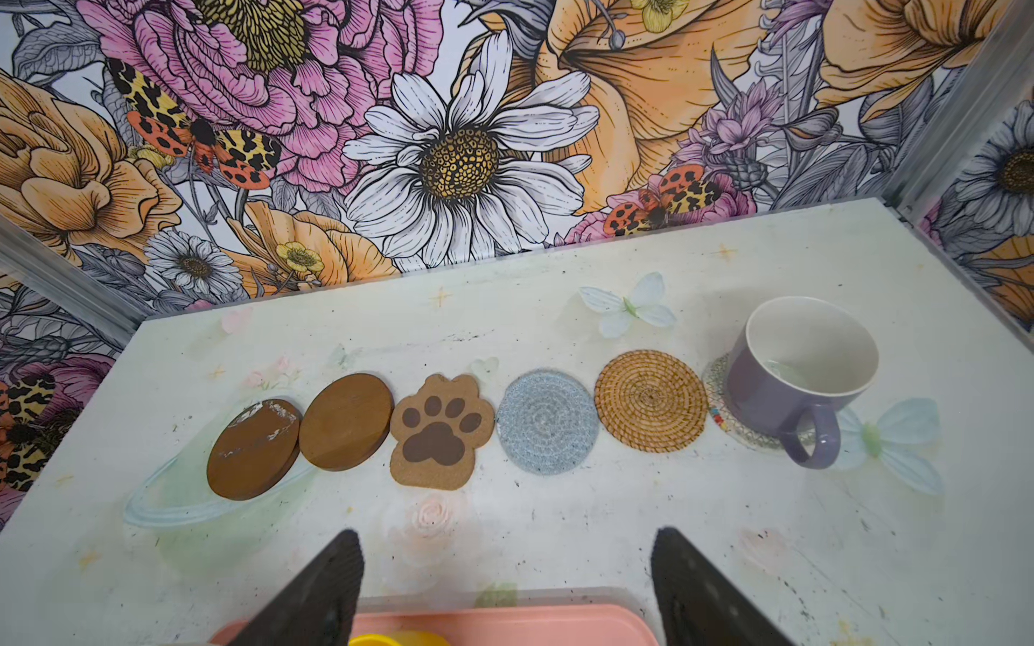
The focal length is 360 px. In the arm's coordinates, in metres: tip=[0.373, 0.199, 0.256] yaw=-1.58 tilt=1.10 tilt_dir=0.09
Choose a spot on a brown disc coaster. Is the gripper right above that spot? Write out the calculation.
Brown disc coaster: pixel (651, 398)
Spot straight below the gripper: (562, 598)
Error right in the image: about 0.107 m
Error up in the image: about 0.156 m
Image right, in the arm's axes = (cos(yaw), sin(yaw)) = (cos(-1.58), sin(-1.58)) = (-0.009, -1.000)
Image up, in the arm's axes = (-sin(yaw), cos(yaw)) = (1.000, -0.009)
Move = error right * image right + error up * image up = 0.107 * (-0.009, -1.000) + 0.156 * (1.000, -0.009) = (0.155, -0.108) m
Goal = tip + move = (0.373, 0.199) + (0.155, -0.108) = (0.528, 0.091) m
Distance to move = sqrt(0.155^2 + (-0.108)^2) = 0.189 m
Lined up (within 0.02 m)? 0.189 >= 0.02, so no
